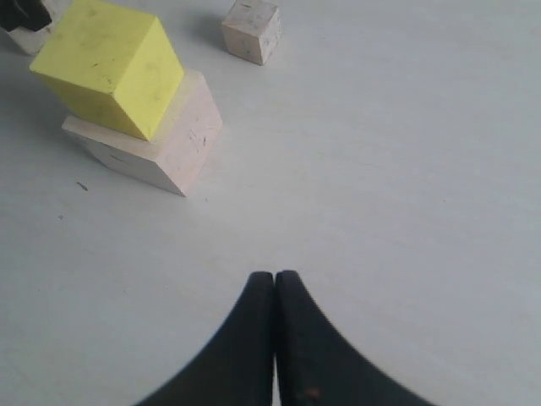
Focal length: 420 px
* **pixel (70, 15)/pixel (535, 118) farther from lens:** pixel (535, 118)
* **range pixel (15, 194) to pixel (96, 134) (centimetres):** 14
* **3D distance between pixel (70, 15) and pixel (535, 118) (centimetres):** 37
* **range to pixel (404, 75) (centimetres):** 39
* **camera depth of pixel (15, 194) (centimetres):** 39
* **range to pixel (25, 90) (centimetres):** 43
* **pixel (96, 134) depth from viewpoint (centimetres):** 31
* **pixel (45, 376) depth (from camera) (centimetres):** 32
